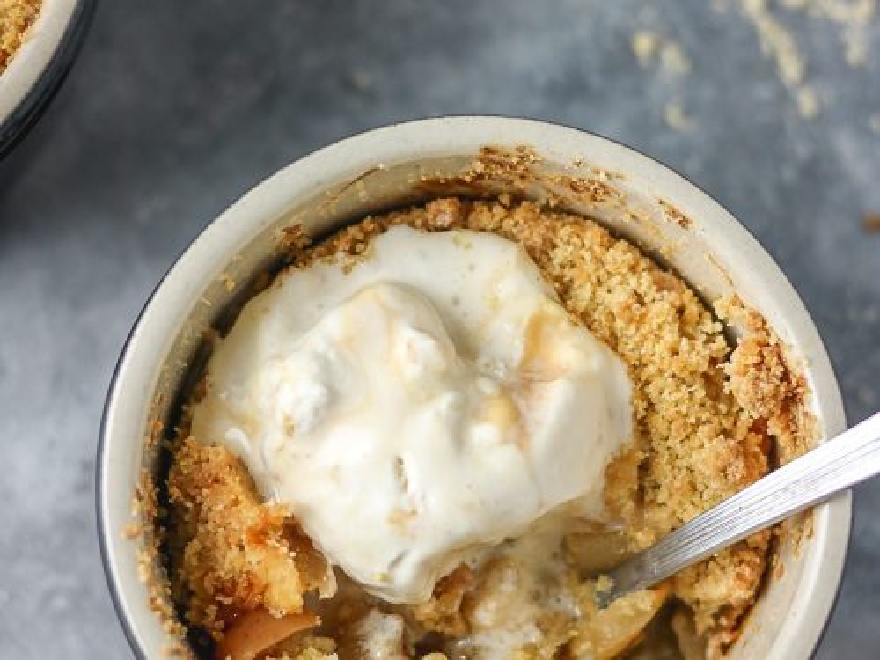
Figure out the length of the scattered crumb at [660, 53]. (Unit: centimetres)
Approximately 1.0 centimeters.
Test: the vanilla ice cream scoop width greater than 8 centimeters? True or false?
False.
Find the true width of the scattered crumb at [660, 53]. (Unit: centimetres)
Approximately 0.6 centimeters.
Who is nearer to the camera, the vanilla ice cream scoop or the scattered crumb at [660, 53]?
The vanilla ice cream scoop.
